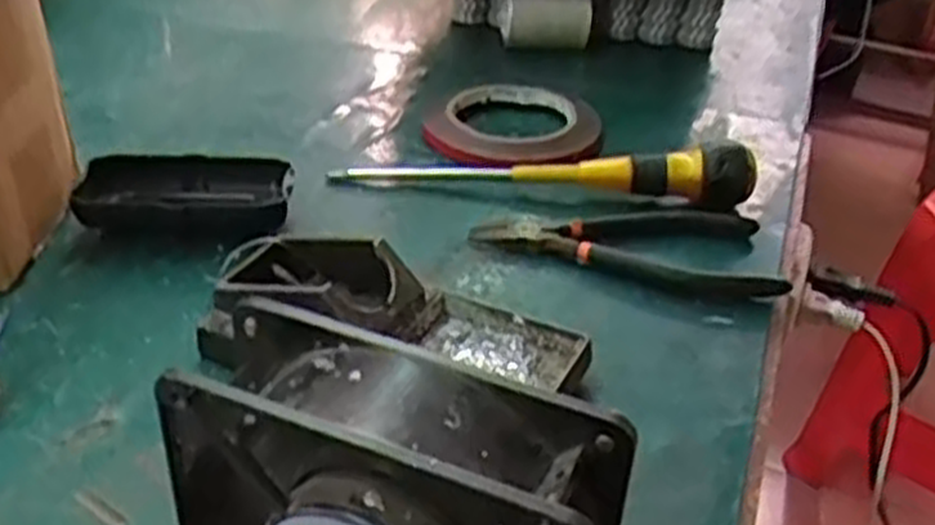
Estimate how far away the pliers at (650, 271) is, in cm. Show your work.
Edge pixels: (470, 230), (790, 289)
Physical span parallel to the image plane: about 17.1 cm
Apparent span = sqrt((790 - 470)^2 + (289 - 230)^2) = 325 px
Focal length: about 960 px
Depth = focal length * physical span / apparent span = 960 * 17.1 / 325 = 50.5 cm
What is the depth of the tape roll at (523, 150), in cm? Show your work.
Edge pixels: (422, 124), (602, 124)
Physical span parallel to the image plane: about 11.6 cm
Apparent span = 602 - 422 = 180 px
Depth = focal length * physical span / apparent span = 960 * 11.6 / 180 = 61.9 cm
